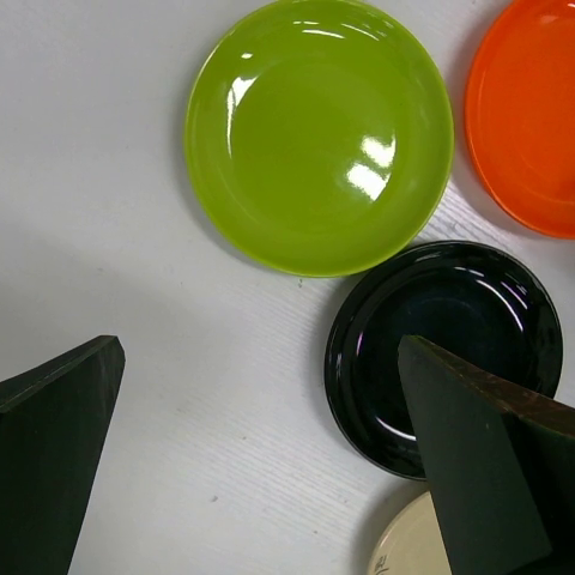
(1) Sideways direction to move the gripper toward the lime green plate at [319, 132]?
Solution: right
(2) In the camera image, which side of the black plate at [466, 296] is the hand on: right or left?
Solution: left
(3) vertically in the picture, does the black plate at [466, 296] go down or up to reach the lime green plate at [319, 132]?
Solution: up
